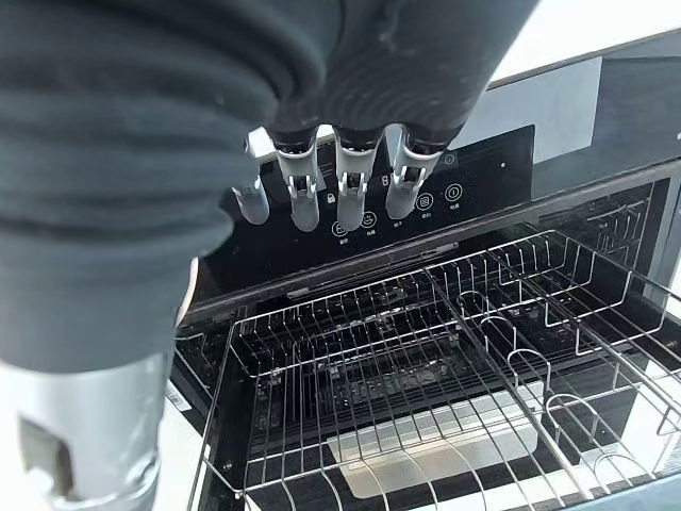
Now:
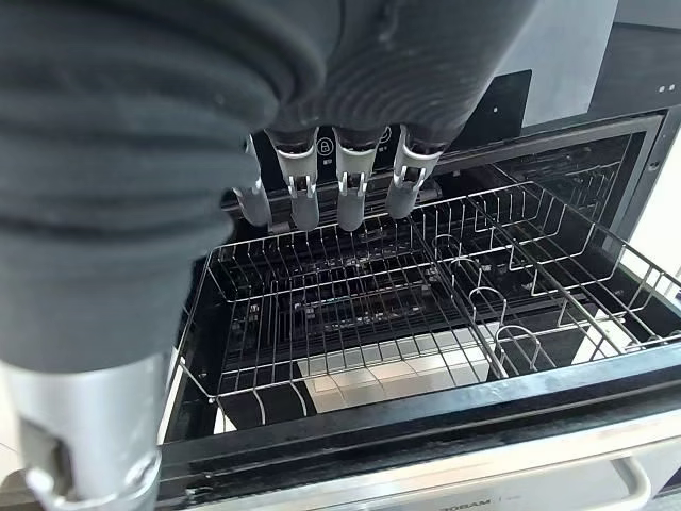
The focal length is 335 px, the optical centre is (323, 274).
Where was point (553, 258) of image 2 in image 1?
[592, 309]
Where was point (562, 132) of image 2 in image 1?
[580, 188]
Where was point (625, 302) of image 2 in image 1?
[680, 356]
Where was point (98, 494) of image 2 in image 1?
on the gripper
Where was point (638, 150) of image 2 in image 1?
[665, 196]
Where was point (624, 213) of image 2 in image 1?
[660, 258]
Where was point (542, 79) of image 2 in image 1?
[551, 144]
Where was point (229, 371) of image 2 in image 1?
[255, 458]
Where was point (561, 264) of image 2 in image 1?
[601, 316]
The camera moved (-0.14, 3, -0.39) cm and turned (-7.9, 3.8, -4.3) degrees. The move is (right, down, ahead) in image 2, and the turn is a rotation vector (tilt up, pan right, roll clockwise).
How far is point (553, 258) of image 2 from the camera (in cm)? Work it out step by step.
Same point in image 1: (592, 309)
Lens distortion: small
Corrected for the turn = (592, 309) rotated by (7.9, -3.8, 4.3) degrees = (554, 280)
Disparity in y = 280 - 258 = 22 px
Pixels from centre = 280 - 274 = 6 px
Depth = (focal length * move down - pixels from centre * move ahead) / disparity = (335 * 3 - 6 * (-0.39)) / 22 = (1005 - (-2.34)) / 22 = 1007.34 / 22 = 45.8 cm
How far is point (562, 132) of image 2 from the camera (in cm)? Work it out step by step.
Same point in image 1: (580, 188)
Lens distortion: small
Corrected for the turn = (580, 188) rotated by (7.9, -3.8, 4.3) degrees = (563, 161)
Disparity in y = 161 - 132 = 29 px
Pixels from centre = 161 - 274 = -113 px
Depth = (focal length * move down - pixels from centre * move ahead) / disparity = (335 * 3 - (-113) * (-0.39)) / 29 = (1005 - 44.07) / 29 = 960.93 / 29 = 33.1 cm
